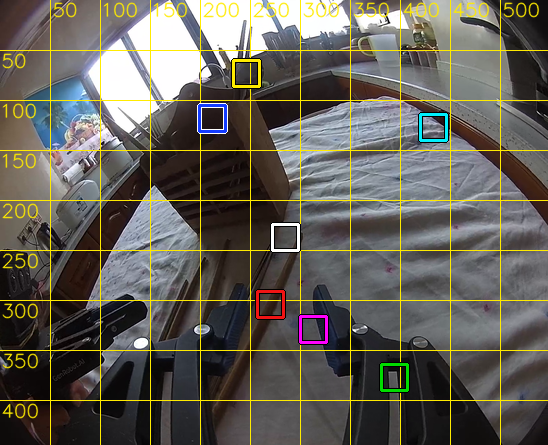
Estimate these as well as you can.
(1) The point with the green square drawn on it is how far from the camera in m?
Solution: 0.090 m
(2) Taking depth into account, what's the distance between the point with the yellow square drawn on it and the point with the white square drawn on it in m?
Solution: 0.163 m
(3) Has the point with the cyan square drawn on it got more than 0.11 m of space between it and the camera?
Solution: Yes
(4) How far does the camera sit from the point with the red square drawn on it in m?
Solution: 0.157 m
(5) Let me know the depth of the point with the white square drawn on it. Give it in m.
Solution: 0.203 m
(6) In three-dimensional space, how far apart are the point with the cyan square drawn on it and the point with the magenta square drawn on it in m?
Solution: 0.340 m
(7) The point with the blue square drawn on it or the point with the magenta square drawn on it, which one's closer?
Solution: The point with the magenta square drawn on it
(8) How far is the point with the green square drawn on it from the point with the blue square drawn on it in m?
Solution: 0.274 m
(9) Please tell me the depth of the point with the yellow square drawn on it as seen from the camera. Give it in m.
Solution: 0.150 m
